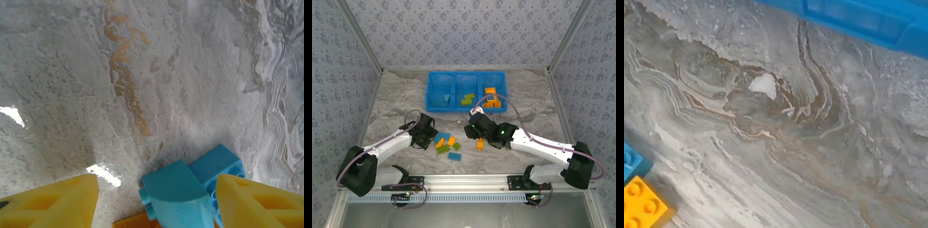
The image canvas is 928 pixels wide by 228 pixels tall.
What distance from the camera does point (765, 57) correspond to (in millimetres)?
294

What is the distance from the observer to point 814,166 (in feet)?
0.857

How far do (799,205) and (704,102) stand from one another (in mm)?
102

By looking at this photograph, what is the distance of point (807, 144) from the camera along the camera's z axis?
0.876ft

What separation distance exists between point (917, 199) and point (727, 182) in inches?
4.92

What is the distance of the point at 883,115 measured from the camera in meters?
0.270

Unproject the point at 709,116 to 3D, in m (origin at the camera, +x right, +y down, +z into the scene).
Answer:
(-0.048, 0.002, 0.280)

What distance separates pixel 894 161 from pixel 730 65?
136 mm

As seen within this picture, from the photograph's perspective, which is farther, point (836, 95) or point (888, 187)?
point (836, 95)

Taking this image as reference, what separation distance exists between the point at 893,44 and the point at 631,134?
193 mm

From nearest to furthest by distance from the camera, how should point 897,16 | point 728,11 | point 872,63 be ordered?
point 897,16 → point 872,63 → point 728,11

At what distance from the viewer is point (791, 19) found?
30.3 cm

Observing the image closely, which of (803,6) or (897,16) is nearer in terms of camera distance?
(897,16)

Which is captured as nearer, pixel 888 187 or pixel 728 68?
pixel 888 187

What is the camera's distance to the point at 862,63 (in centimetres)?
28.5

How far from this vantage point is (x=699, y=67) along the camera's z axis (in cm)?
29.6

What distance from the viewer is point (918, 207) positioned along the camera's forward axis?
0.246 metres

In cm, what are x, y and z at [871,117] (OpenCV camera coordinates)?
(6.6, 0.3, 27.0)

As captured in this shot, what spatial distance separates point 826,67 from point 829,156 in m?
0.067

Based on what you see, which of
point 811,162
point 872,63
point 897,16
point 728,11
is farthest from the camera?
point 728,11

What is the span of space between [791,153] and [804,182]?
0.072 feet

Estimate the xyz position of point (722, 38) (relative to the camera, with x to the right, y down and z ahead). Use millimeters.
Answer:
(-42, -58, 303)

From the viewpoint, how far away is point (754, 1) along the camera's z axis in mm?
312
